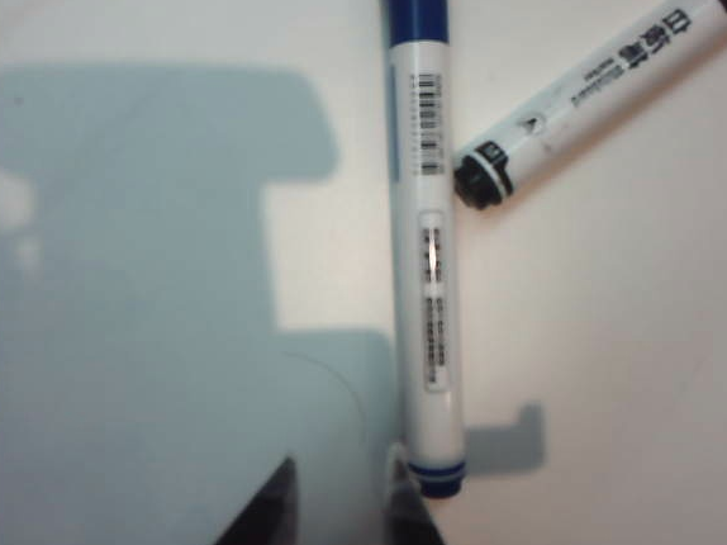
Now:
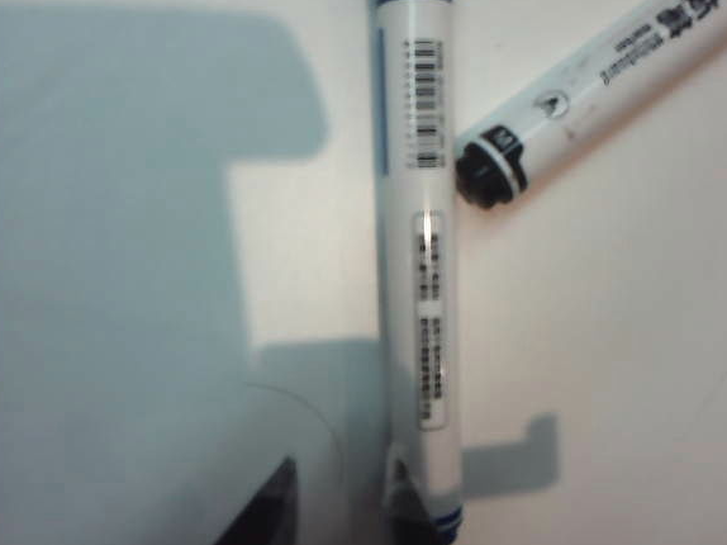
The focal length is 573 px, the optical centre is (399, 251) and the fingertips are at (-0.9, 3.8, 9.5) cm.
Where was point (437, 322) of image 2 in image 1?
[440, 301]
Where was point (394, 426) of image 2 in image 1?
[406, 390]
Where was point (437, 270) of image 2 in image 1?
[439, 258]
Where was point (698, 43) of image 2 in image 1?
[655, 73]
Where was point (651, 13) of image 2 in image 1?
[615, 48]
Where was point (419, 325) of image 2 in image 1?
[425, 303]
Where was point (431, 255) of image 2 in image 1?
[434, 245]
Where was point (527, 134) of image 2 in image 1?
[511, 148]
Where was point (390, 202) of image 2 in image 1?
[401, 202]
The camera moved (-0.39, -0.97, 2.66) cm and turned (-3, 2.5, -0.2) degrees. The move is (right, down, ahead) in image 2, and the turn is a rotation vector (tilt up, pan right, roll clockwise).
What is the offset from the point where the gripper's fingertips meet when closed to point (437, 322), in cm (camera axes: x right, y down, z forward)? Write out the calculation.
Match in image 1: (440, 301)
Lens distortion: small
With the camera's turn undone = (440, 301) rotated by (3, -2.5, 0.2) degrees = (415, 271)
Shift in y = 271 - 322 = -51 px
Pixels from centre = 271 - 251 = 20 px
Depth = (focal length · move down - pixels from centre · move ahead) / shift = (573 · (-0.97) - 20 · 2.66) / (-51) = (-555.81 - 53.2) / (-51) = -609.01 / (-51) = 11.9 cm
Right of the camera = (x - centre x) · depth / focal length = (437 - 399) · 11.9 / 573 = 0.8 cm
Down from the camera = (y - centre y) · depth / focal length = (322 - 251) · 11.9 / 573 = 1.5 cm
From the fingertips = (right, down, depth) - fingertips = (0.8, 1.5, 11.9) - (-0.9, 3.8, 9.5) = (1.7, -2.3, 2.4) cm
Between the fingers? no
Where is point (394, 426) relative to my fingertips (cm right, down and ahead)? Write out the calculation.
Match in image 1: (406, 390)
Lens distortion: small
With the camera's turn undone = (406, 390) rotated by (3, -2.5, 0.2) degrees = (381, 359)
Shift in y = 359 - 426 = -67 px
Pixels from centre = 359 - 251 = 108 px
Depth = (focal length · move down - pixels from centre · move ahead) / shift = (573 · (-0.97) - 108 · 2.66) / (-67) = (-555.81 - 287.28) / (-67) = -843.09 / (-67) = 12.6 cm
Right of the camera = (x - centre x) · depth / focal length = (394 - 399) · 12.6 / 573 = -0.1 cm
Down from the camera = (y - centre y) · depth / focal length = (426 - 251) · 12.6 / 573 = 3.8 cm
From the fingertips = (right, down, depth) - fingertips = (-0.1, 3.8, 12.6) - (-0.9, 3.8, 9.5) = (0.8, 0.0, 3.1) cm
Between the fingers? no
